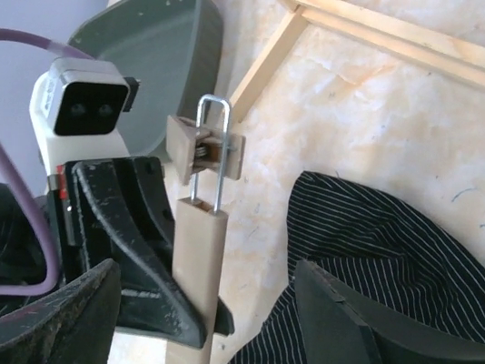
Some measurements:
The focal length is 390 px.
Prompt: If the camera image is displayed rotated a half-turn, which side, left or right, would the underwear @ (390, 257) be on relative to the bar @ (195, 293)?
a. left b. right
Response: a.

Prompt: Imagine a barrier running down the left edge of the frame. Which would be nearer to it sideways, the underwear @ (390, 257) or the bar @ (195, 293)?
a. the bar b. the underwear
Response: a.

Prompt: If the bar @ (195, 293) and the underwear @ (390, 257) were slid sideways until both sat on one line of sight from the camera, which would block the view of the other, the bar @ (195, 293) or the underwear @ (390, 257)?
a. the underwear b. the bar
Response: b.

